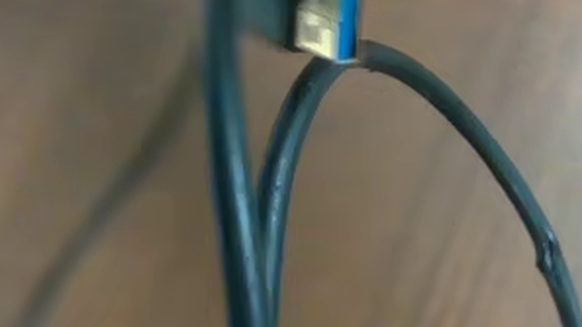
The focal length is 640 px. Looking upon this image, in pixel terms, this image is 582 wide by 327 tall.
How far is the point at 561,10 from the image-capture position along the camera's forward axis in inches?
15.42

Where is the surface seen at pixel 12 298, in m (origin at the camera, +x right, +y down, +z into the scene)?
(-0.160, 0.078, 0.355)

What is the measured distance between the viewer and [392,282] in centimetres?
33.7

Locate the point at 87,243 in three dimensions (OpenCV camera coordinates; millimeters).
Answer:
(-119, 47, 364)

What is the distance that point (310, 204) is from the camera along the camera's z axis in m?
0.359

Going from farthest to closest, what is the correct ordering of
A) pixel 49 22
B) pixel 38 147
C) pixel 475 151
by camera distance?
pixel 49 22
pixel 38 147
pixel 475 151

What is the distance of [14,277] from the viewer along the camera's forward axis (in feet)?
1.181

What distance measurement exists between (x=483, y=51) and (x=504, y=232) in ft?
0.366

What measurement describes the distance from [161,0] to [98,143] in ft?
0.353

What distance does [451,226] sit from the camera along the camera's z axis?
346 millimetres

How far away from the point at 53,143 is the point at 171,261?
0.365 feet

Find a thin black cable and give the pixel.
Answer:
(242, 243)

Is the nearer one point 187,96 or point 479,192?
point 479,192

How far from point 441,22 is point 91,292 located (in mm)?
263

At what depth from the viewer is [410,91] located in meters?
0.381

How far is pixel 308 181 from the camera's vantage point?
1.196 feet

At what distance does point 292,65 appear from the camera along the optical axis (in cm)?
39.5

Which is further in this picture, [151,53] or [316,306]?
[151,53]
